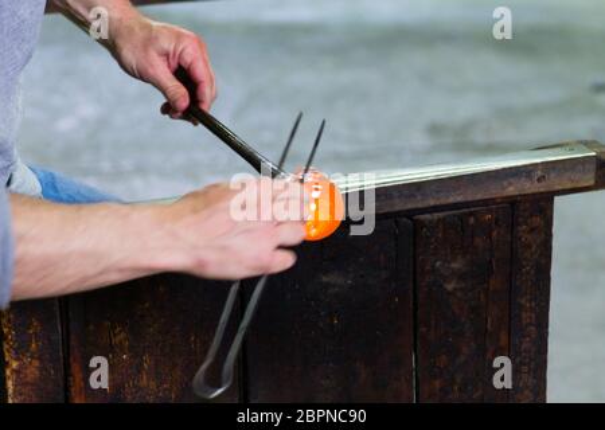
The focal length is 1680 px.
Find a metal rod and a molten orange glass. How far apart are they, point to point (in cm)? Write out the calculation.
Metal rod: pixel (226, 132), depth ≈ 195.8 cm
Molten orange glass: pixel (323, 206), depth ≈ 178.0 cm
Gap across the image ≈ 14.1 cm
Depth gap = 195.8 - 178.0 = 17.8 cm
Distance = √(gap across the image² + depth gap²) = √(14.1² + 17.8²) = 22.7 cm
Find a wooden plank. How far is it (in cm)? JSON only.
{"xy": [483, 179], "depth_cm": 204.9}
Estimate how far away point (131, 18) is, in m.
2.21
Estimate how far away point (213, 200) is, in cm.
172.0
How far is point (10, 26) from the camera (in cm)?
188.1
